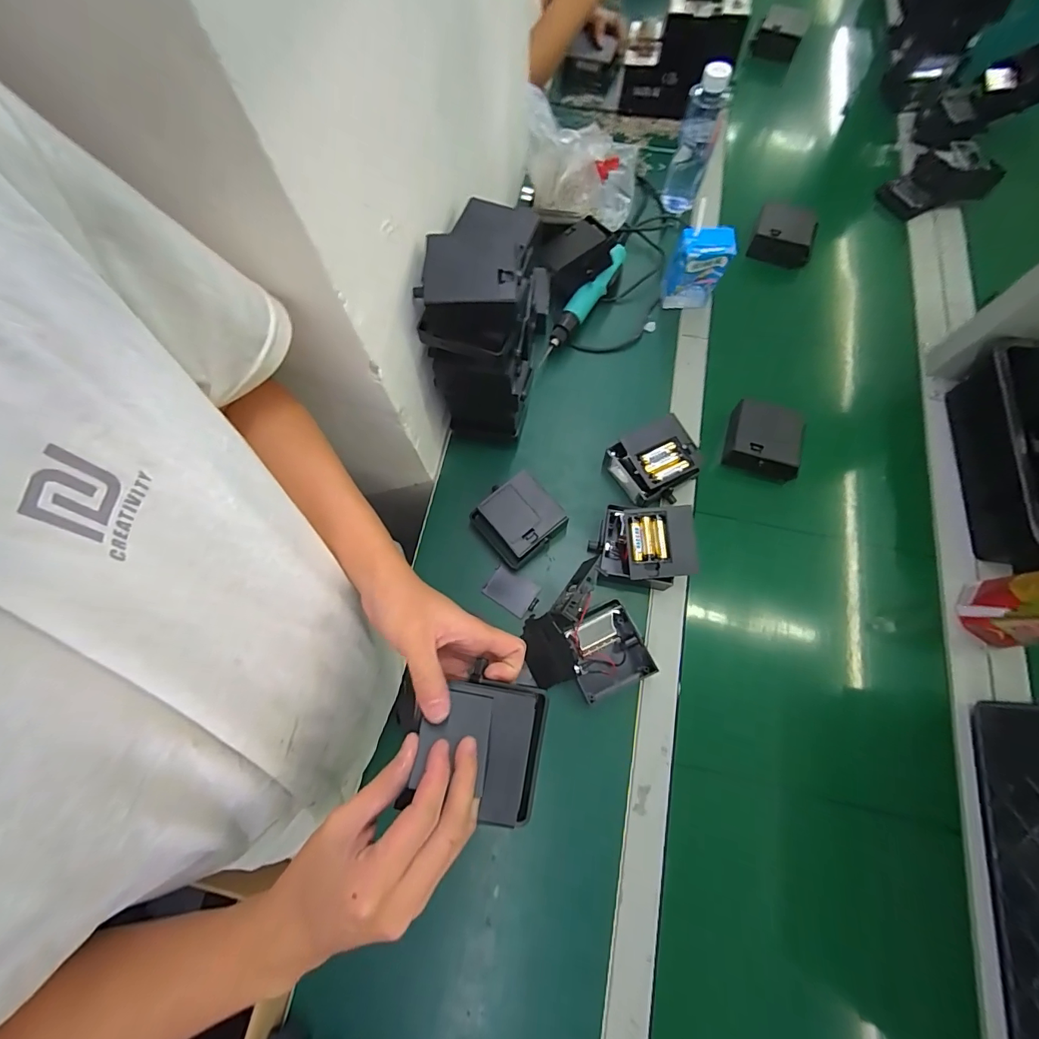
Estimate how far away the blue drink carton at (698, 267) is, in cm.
64.6
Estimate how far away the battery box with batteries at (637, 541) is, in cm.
55.1
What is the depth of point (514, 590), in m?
0.566
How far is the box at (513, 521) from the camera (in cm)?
57.2
